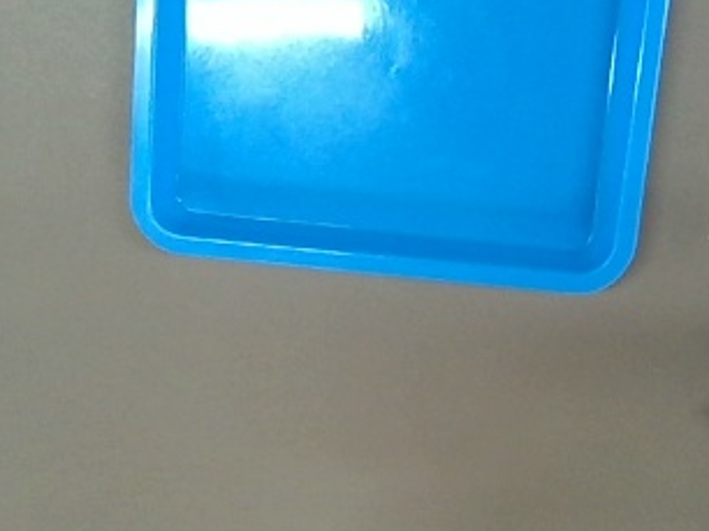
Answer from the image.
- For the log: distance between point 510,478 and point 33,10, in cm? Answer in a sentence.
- The real-world distance between point 510,478 and point 33,10 is approximately 46.1 cm.
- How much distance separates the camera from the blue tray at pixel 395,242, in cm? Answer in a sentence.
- The blue tray at pixel 395,242 is at a depth of 60.6 cm.
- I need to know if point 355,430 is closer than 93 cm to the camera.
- Yep
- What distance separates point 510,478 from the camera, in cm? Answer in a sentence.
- The camera sees point 510,478 at a depth of 64.0 cm.
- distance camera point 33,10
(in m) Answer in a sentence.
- The distance from the camera to point 33,10 is 0.617 m.
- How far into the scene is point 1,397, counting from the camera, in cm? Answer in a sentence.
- In this image, the depth of point 1,397 is roughly 67.3 cm.
